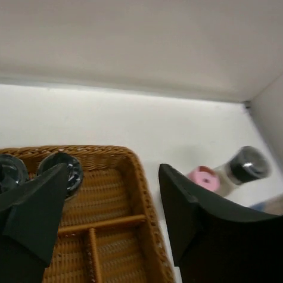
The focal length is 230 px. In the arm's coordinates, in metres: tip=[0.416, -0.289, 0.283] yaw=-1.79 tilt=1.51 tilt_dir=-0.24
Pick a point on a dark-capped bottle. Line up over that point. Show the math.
Dark-capped bottle: pixel (247, 165)
Going straight down, the gripper lands at: (59, 248)
Offset right in the picture ≈ 0.277 m
Offset up in the picture ≈ 0.122 m
Picture right, in the arm's axes = (cos(yaw), sin(yaw)) = (cos(-1.79), sin(-1.79)) = (-0.217, -0.976)
Picture up, in the arm's axes = (-sin(yaw), cos(yaw)) = (0.976, -0.217)
Move = offset right × picture right + offset up × picture up = 0.277 × (-0.217, -0.976) + 0.122 × (0.976, -0.217) = (0.059, -0.297) m
Goal = tip + move = (0.416, -0.289) + (0.059, -0.297) = (0.475, -0.586) m
Distance to move = √(0.059² + (-0.297)²) = 0.303 m
Lined up before moving (within 0.02 m)? 0.303 ≥ 0.02, so no
